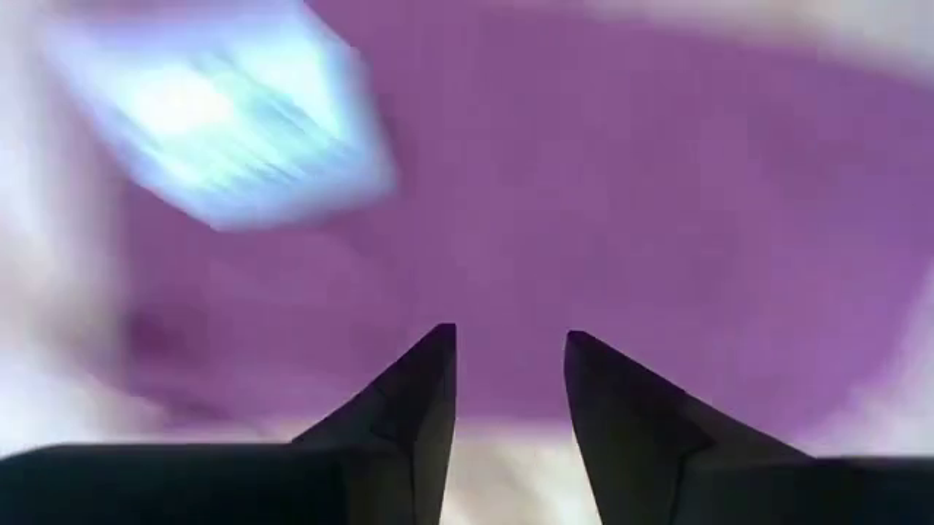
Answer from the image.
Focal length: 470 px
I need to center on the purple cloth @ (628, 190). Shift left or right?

right

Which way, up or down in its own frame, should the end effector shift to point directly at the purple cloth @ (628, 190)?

up

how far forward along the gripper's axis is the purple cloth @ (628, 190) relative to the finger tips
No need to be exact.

around 4 centimetres

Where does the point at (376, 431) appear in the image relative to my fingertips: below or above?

below

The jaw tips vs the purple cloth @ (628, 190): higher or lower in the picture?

lower

